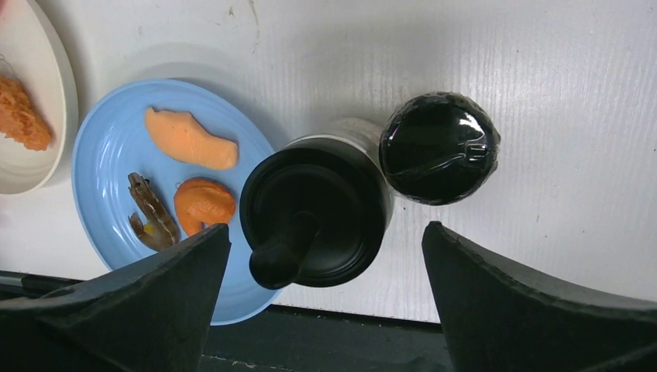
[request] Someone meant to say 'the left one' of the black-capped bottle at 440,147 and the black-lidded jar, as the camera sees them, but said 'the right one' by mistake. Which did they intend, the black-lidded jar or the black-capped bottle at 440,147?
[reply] the black-lidded jar
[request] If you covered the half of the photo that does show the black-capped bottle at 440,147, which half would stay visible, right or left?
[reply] left
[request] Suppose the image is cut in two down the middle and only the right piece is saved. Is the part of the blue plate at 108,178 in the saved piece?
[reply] no
